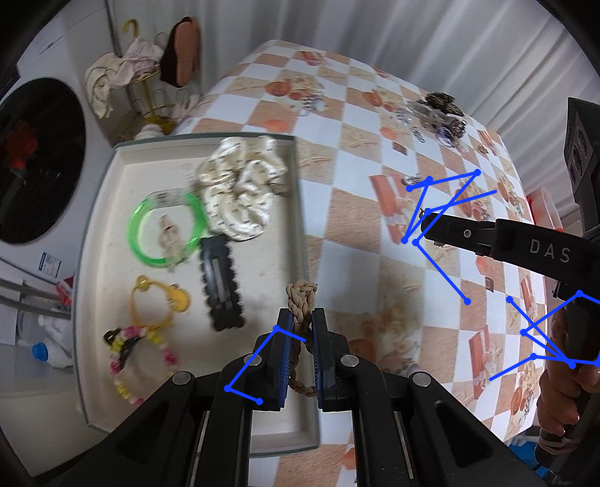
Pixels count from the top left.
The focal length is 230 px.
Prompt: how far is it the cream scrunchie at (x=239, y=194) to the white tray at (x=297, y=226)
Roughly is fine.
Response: 6 cm.

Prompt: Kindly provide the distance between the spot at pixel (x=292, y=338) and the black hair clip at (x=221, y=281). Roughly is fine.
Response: 10 cm.

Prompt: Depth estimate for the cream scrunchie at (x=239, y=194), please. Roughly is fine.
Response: 20 cm.

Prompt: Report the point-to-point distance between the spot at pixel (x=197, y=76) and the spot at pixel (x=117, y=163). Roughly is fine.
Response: 77 cm.

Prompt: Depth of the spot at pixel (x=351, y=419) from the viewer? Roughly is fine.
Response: 18 cm.

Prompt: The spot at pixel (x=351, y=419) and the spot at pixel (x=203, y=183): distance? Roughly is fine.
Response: 26 cm.

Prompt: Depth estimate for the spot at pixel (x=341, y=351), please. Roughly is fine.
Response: 9 cm.

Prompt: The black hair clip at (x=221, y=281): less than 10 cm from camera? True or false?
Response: False.

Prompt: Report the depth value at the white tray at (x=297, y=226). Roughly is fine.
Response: 20 cm.

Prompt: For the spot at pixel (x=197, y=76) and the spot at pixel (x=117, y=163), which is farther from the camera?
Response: The spot at pixel (x=197, y=76).

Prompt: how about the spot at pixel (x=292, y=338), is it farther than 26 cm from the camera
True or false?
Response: False.

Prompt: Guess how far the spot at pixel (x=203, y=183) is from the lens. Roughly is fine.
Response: 18 cm.

